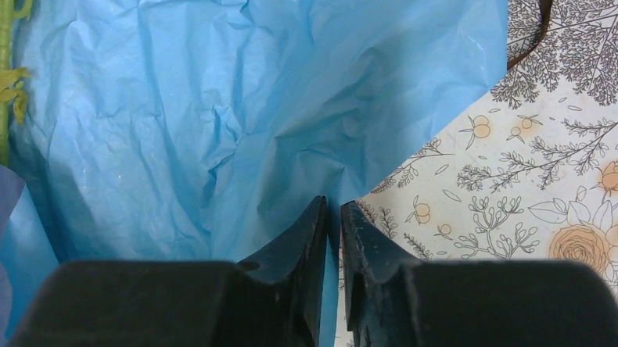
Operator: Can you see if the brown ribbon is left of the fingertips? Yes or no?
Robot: No
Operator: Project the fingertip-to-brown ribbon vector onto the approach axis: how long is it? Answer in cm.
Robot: 14.1cm
